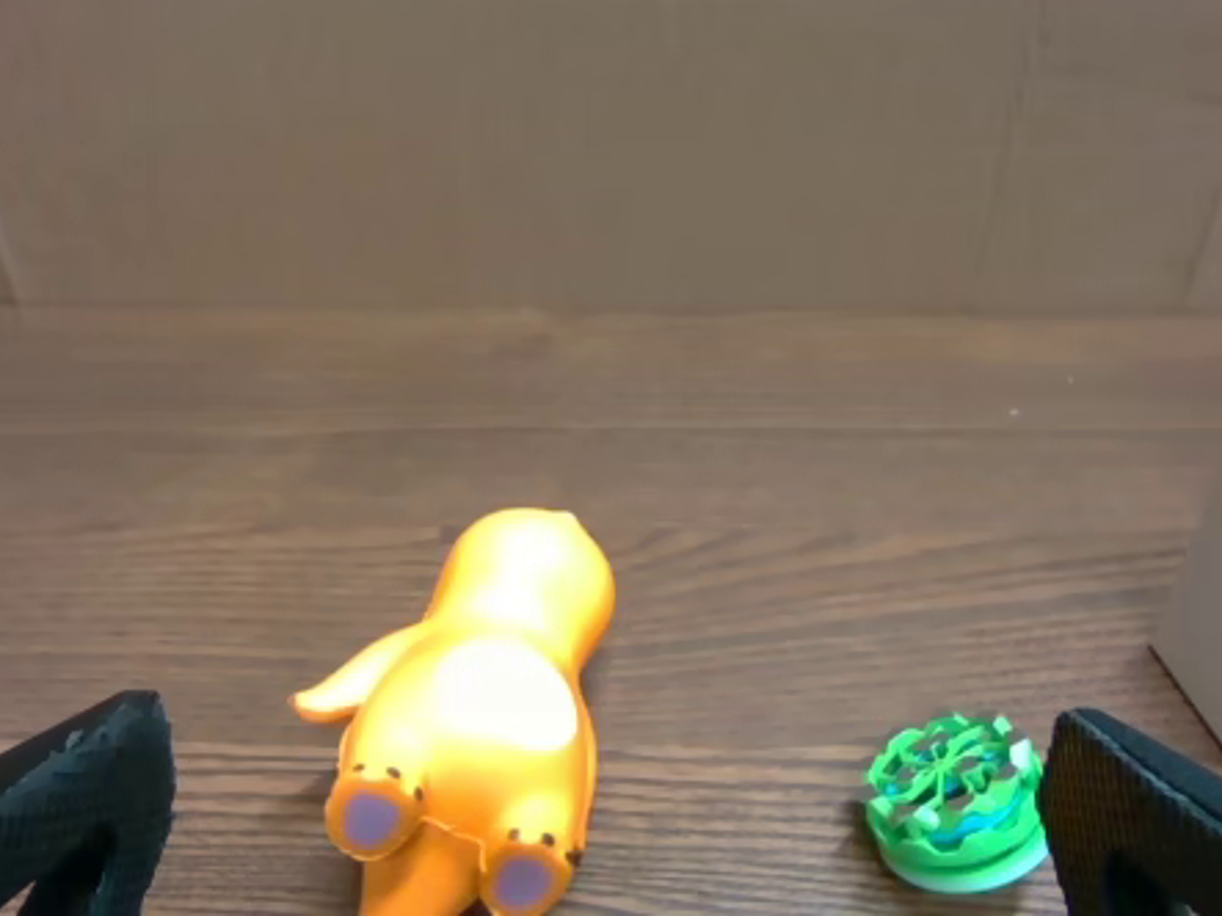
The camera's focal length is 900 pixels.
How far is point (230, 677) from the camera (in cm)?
32.0
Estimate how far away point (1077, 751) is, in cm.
8.9
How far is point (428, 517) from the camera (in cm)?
40.6
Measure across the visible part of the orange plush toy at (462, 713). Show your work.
True size: about 7.9 cm
Edge pixels: (299, 713), (586, 713)
Size in pixels = 586 - 299 = 287 px
